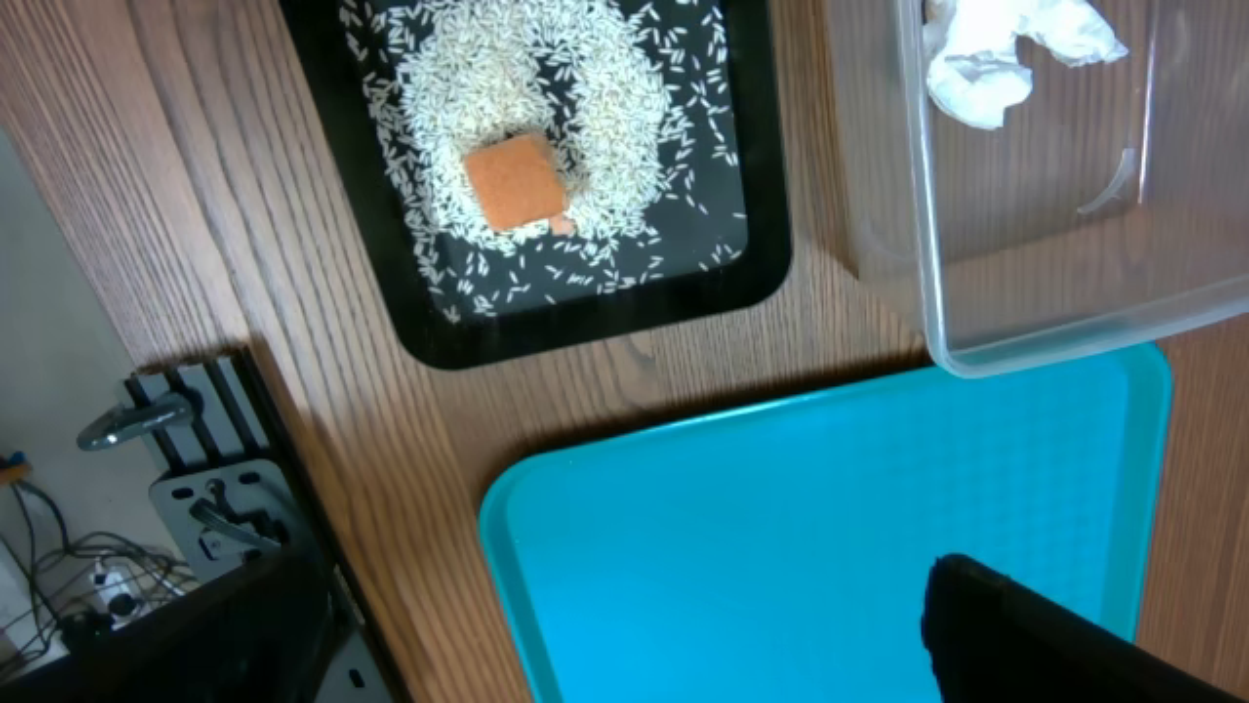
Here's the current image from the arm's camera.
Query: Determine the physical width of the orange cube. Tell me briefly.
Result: Looks like 3.6 centimeters.
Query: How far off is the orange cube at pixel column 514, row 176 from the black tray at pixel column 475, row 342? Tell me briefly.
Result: 8.9 centimeters or so.
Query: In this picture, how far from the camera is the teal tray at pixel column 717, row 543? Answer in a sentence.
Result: I'd estimate 39.5 centimeters.
